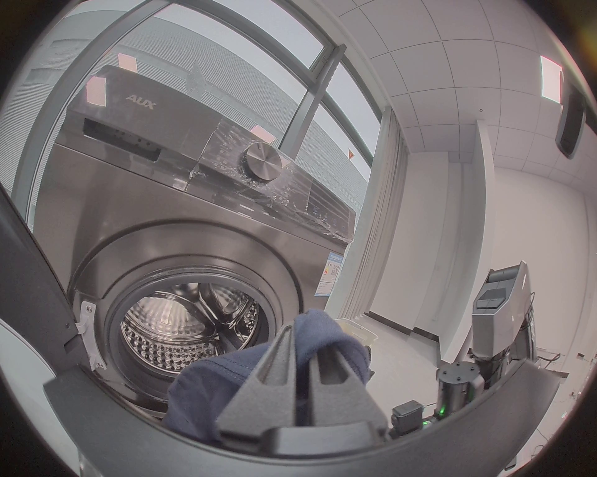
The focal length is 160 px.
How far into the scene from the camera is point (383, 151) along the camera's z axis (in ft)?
5.266

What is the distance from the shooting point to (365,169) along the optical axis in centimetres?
182.0

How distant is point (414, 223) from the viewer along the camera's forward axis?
2.032 metres

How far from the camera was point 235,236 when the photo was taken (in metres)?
0.229

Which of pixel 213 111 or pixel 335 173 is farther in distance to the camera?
pixel 335 173

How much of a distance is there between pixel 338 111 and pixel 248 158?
1.606 metres

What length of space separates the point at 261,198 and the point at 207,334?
1.877 feet

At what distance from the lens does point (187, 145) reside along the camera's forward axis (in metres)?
0.150

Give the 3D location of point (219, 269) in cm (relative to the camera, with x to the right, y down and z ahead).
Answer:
(-11.7, 4.6, 22.3)

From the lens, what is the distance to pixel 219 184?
0.624ft

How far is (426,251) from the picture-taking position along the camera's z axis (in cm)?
185.9

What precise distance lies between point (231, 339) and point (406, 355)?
1.692 metres

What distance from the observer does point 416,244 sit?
1957 mm

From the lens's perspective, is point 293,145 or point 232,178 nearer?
point 232,178

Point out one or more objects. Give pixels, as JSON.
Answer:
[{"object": "blue cloth", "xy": [322, 333]}]

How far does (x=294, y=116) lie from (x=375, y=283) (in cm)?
212.1

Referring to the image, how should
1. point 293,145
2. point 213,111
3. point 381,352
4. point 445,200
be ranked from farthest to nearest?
1. point 445,200
2. point 381,352
3. point 293,145
4. point 213,111

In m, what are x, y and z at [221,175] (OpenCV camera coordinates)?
(-0.097, -0.080, 0.187)
